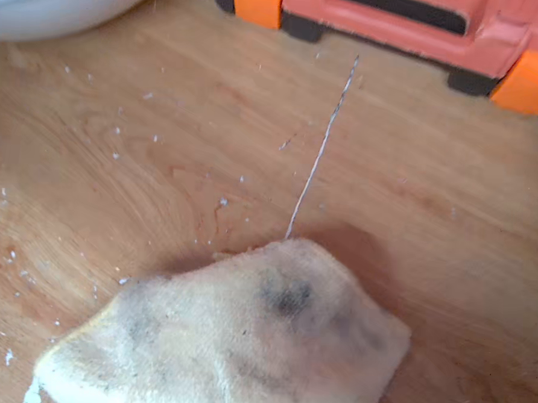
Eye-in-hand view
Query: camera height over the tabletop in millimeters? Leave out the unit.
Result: 241
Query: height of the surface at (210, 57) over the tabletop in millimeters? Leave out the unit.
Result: 0
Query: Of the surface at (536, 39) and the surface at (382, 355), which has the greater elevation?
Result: surface at (536, 39)
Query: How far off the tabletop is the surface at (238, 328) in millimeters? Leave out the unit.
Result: 43
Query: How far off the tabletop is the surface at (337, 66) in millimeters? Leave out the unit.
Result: 0
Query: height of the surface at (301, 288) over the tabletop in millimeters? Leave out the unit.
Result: 43
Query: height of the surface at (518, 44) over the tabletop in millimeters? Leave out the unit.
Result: 52
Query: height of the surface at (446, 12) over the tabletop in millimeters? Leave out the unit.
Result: 33
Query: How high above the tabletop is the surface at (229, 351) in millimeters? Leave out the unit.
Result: 41
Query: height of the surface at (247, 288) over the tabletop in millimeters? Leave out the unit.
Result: 46
